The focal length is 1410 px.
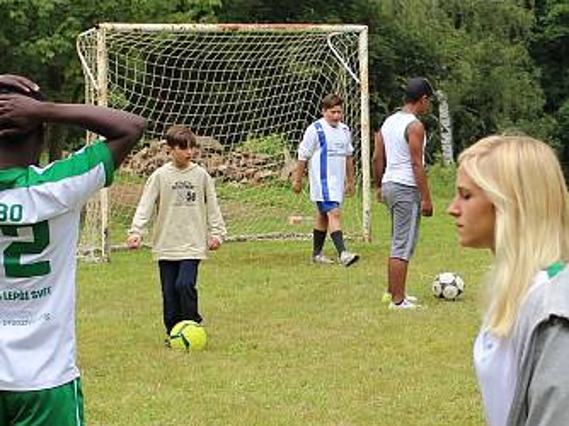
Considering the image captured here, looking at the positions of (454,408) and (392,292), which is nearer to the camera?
(454,408)

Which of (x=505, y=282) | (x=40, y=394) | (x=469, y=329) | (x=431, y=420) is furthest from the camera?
(x=469, y=329)

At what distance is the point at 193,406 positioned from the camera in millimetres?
9074

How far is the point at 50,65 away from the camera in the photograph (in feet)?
81.1

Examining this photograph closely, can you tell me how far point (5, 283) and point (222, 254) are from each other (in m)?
12.8

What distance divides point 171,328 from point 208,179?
120 centimetres

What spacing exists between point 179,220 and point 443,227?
981cm

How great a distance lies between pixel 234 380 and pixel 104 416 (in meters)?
1.24

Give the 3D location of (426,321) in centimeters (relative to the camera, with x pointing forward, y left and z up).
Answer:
(1192, -120, -92)

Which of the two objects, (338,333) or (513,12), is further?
(513,12)

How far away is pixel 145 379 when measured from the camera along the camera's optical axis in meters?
9.98

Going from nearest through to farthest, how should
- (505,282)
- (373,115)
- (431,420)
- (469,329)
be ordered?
(505,282), (431,420), (469,329), (373,115)

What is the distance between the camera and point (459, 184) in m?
3.33

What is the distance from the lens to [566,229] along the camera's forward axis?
3237 mm

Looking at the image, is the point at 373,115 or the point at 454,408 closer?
the point at 454,408

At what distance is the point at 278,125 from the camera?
22.0 metres

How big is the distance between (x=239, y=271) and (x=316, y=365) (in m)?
5.40

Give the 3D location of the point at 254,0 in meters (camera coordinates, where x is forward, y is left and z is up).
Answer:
(34.72, 0.71, 5.17)

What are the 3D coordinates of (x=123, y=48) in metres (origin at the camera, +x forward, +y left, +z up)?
(21.65, 2.40, 2.48)

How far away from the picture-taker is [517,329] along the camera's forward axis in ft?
10.2

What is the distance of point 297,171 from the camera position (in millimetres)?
16190

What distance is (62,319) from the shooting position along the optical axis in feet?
15.4

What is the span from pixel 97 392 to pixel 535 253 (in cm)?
677
